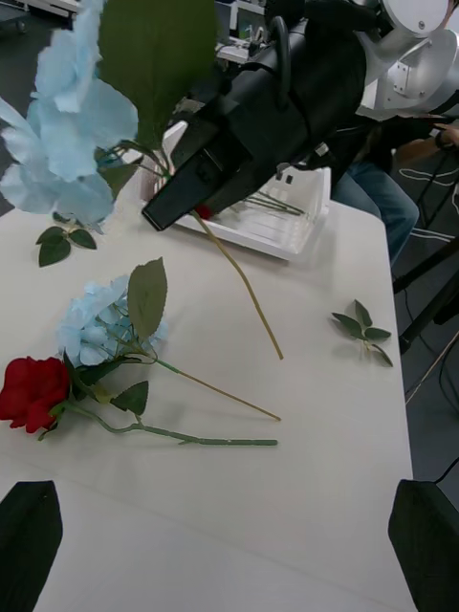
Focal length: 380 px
camera range to the spot at pixel [95, 355] = 40.8 cm
farthest of the spot at pixel [150, 571] and the spot at pixel [177, 488] = The spot at pixel [177, 488]
the spot at pixel [314, 400] vs the spot at pixel [242, 47] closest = The spot at pixel [314, 400]
closest to lens, the spot at pixel [187, 344] or the spot at pixel [295, 34] = The spot at pixel [295, 34]
